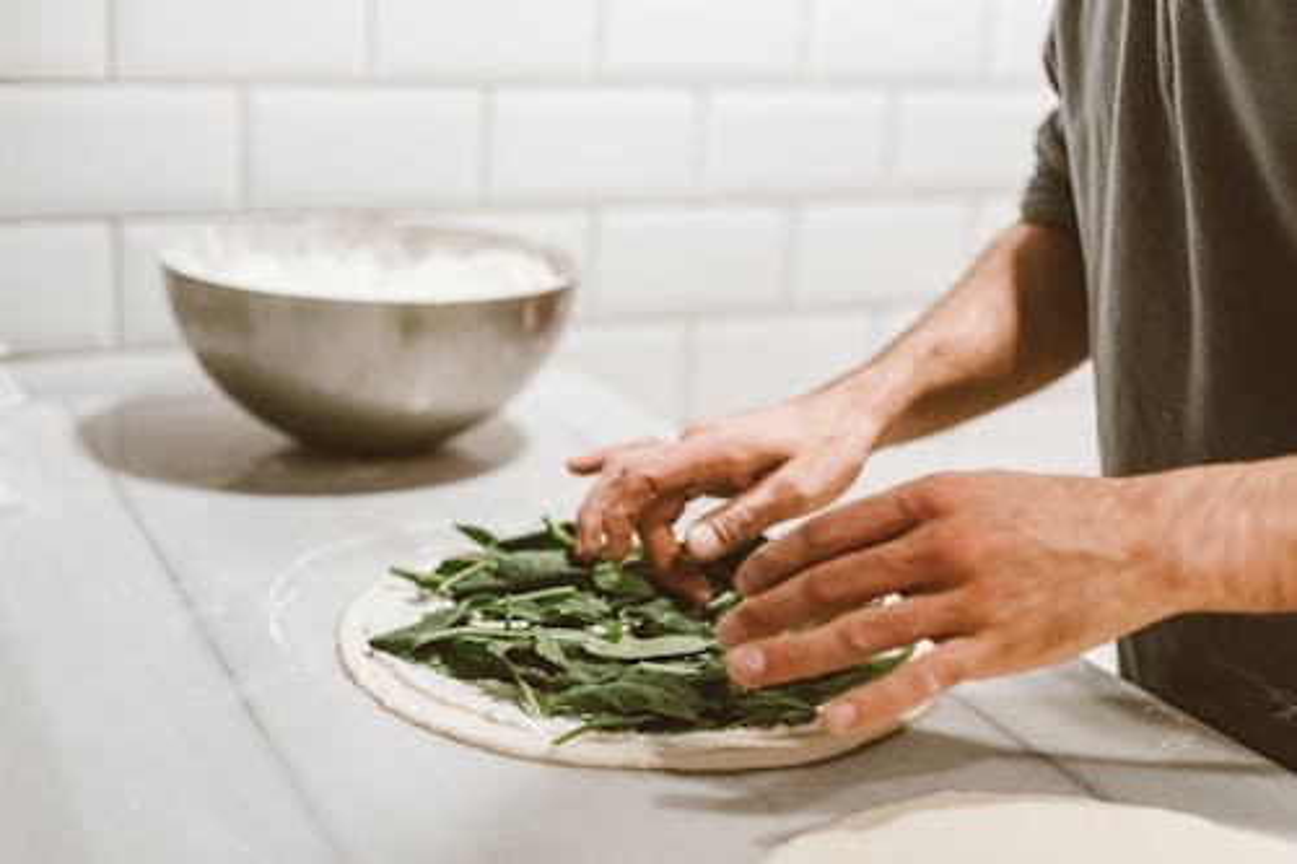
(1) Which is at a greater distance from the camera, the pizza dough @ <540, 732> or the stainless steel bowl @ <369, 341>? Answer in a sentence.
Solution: Comparing the stainless steel bowl @ <369, 341> and the pizza dough @ <540, 732>, the more distant object is the stainless steel bowl.
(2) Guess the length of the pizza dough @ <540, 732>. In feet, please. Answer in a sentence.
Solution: Measured end to end, the pizza dough @ <540, 732> is approximately 1.0 feet.
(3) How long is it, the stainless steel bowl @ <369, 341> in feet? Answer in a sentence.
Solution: The true length of the stainless steel bowl @ <369, 341>, not its pixel size, is 0.8 feet.
